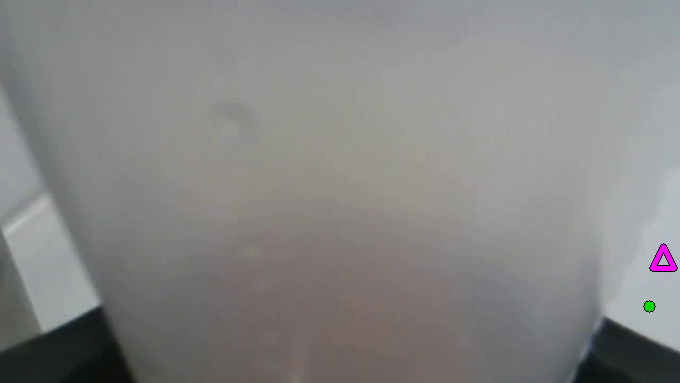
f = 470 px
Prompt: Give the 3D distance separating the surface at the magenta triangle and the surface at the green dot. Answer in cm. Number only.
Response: 3.6

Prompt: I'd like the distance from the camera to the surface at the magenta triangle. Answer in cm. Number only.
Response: 22.4

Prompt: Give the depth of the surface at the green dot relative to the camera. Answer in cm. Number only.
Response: 20.1

